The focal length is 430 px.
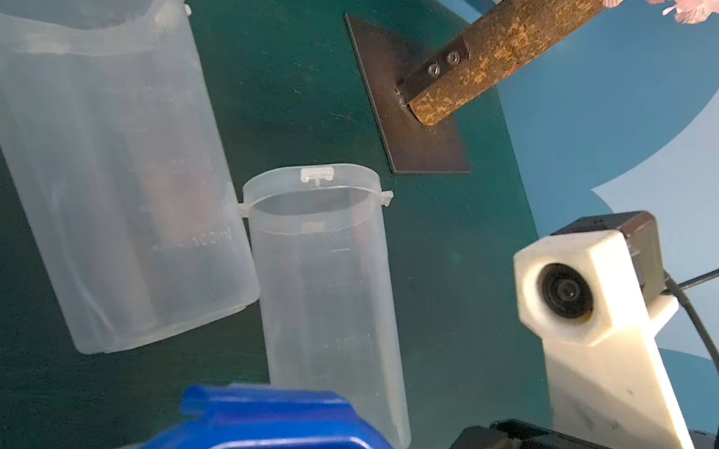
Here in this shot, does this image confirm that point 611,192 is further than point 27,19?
Yes

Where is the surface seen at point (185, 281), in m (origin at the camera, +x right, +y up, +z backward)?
(-0.059, -0.019, -0.154)

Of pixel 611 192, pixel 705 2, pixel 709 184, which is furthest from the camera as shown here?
pixel 611 192

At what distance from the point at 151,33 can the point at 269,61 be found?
0.12 meters

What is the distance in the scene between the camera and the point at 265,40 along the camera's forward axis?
0.948 ft

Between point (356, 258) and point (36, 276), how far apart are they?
0.408ft

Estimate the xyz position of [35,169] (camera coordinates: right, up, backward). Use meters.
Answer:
(-0.103, 0.016, -0.150)

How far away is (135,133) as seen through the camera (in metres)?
0.16

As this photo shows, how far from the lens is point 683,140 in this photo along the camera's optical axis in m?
0.48

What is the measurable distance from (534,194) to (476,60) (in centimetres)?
28.7

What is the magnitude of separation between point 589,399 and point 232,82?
23.7 cm

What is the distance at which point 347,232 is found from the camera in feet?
0.67

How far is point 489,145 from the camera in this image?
1.545ft

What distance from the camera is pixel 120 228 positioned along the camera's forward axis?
15.0cm

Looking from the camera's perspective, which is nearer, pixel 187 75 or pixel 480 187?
pixel 187 75

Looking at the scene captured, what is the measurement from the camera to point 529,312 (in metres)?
0.13

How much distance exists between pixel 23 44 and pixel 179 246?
0.241ft

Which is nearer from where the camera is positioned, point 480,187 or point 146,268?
point 146,268

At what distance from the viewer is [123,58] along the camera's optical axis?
16.1 centimetres

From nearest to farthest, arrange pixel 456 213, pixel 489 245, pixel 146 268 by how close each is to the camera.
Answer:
1. pixel 146 268
2. pixel 456 213
3. pixel 489 245

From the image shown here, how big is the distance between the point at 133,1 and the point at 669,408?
21.5 centimetres

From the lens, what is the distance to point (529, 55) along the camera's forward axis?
0.35m

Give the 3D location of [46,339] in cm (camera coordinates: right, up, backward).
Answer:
(-11.7, -4.2, -17.2)
